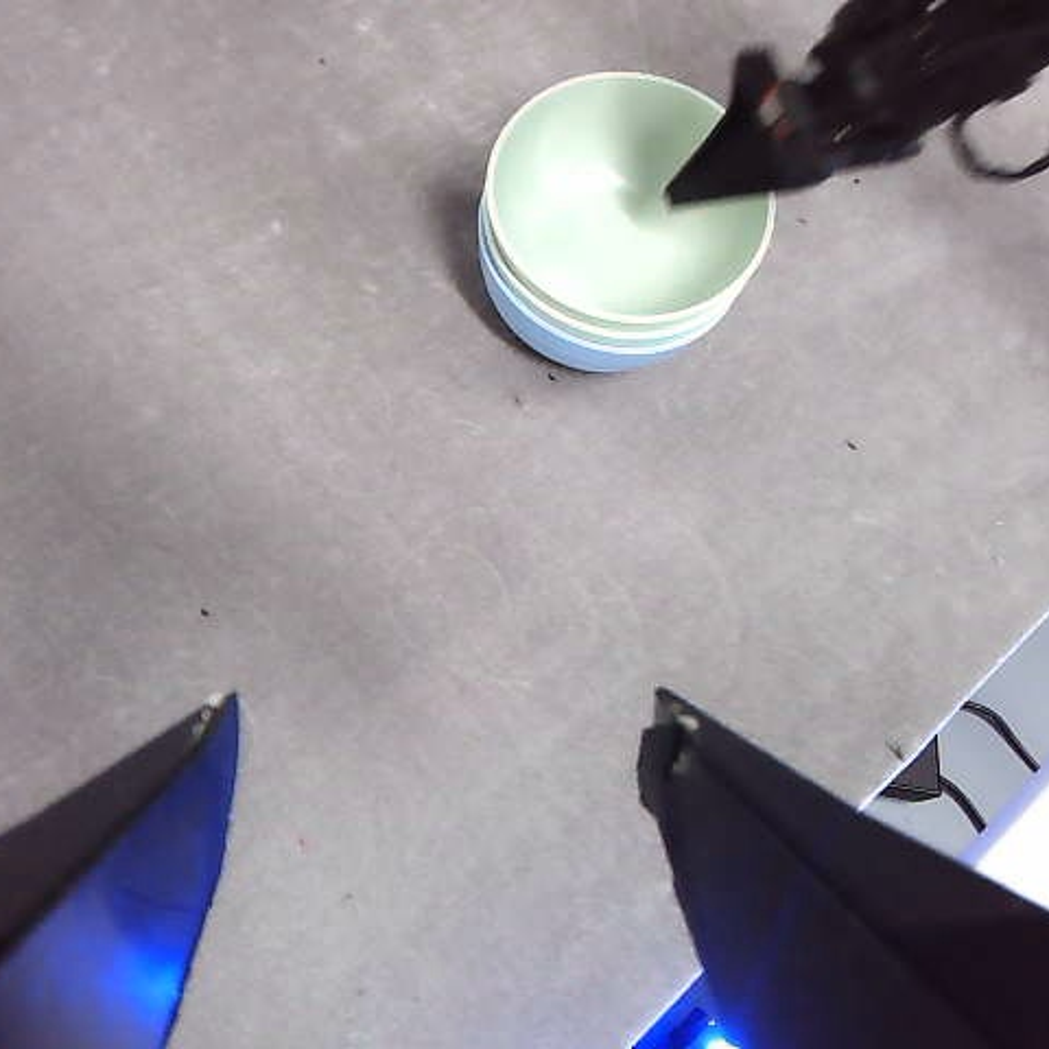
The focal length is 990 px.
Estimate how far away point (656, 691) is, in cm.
46.9
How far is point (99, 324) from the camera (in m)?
0.509
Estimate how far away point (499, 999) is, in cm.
41.1
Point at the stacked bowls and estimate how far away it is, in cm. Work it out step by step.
Pixel: (613, 228)
Endpoints: (544, 93), (685, 344)
Span in the image = sqrt((685 - 544)^2 + (344 - 93)^2) = 288 px
Actual span ≈ 14.6 cm
Depth = focal length * actual span / span in the image = 990 * 14.6 / 288 = 50.2 cm
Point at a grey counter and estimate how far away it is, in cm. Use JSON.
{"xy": [123, 394], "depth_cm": 49.5}
